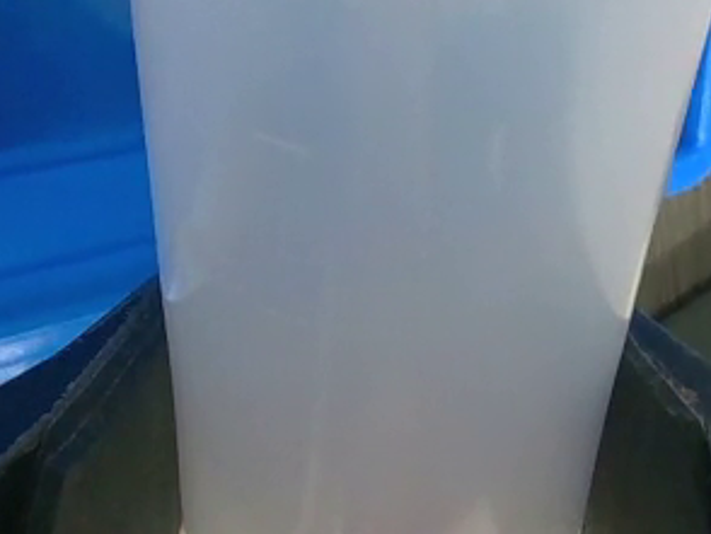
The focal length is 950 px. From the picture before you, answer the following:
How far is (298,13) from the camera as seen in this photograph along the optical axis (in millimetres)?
78

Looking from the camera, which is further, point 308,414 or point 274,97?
point 308,414

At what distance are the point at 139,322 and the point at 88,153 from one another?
11.7 cm

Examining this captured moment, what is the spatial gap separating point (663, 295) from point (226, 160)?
31.3 centimetres

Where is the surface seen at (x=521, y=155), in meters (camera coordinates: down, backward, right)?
(-0.010, -0.086, 0.015)

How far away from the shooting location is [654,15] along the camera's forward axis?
0.272ft

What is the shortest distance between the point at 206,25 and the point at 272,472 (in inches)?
2.11

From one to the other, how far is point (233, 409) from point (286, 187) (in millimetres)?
33

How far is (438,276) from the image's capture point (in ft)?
0.304

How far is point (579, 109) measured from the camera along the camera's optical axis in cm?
8.5

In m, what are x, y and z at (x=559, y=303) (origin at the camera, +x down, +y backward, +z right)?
(0.004, -0.099, 0.021)

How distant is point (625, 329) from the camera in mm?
111

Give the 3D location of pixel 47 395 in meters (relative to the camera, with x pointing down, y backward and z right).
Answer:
(0.013, -0.100, -0.031)

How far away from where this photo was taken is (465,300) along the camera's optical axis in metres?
0.095

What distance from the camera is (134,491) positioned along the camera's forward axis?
113 millimetres

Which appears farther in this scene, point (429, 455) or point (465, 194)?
point (429, 455)

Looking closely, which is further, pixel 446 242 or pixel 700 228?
pixel 700 228

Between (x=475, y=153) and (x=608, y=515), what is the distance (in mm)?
59

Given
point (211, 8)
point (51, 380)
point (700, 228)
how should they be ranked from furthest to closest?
point (700, 228)
point (51, 380)
point (211, 8)

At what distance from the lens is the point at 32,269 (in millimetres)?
171

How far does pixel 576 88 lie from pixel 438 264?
2.1 centimetres

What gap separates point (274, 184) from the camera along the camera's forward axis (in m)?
0.090

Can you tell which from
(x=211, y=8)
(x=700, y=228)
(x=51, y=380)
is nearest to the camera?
(x=211, y=8)
